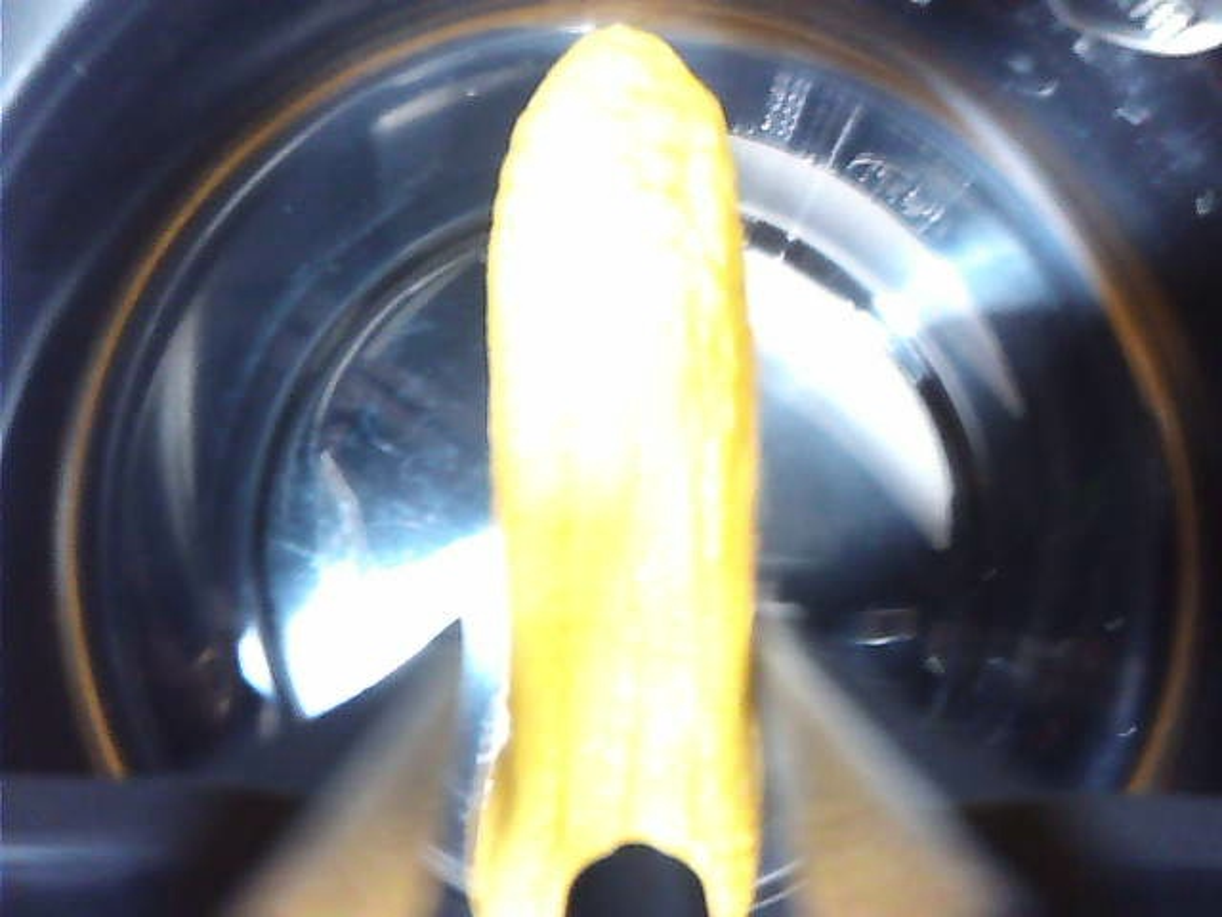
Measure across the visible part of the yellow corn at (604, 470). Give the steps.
True size ≈ 3.4 cm
Endpoints: (491, 470), (757, 470)
Size in pixels = 757 − 491 = 266 px
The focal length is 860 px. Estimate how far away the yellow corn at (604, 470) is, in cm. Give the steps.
Depth = focal length × true size / size in pixels = 860 × 3.4 / 266 = 11.0 cm
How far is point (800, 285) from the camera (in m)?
0.173
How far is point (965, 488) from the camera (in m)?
0.176
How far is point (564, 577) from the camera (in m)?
0.105
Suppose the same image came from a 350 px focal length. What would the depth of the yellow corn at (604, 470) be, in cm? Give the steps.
Depth = focal length × true size / size in pixels = 350 × 3.4 / 266 = 4.5 cm
